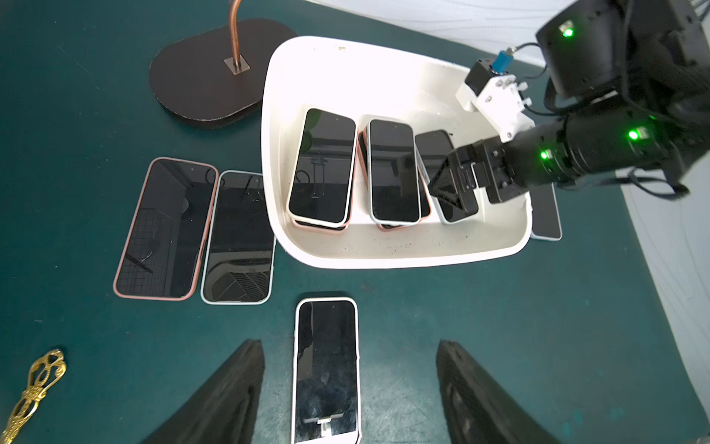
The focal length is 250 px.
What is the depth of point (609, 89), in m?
0.170
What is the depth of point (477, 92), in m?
0.270
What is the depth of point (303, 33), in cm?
41.8
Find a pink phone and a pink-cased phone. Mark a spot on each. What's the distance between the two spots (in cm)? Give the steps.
Pink phone: at (159, 264), depth ~ 27.2 cm
Pink-cased phone: at (196, 273), depth ~ 27.9 cm
Offset across the image ~ 3.8 cm
Depth offset = 27.9 - 27.2 = 0.7 cm
Distance = sqrt(offset across the image**2 + depth offset**2) = sqrt(3.8**2 + 0.7**2) = 3.9 cm
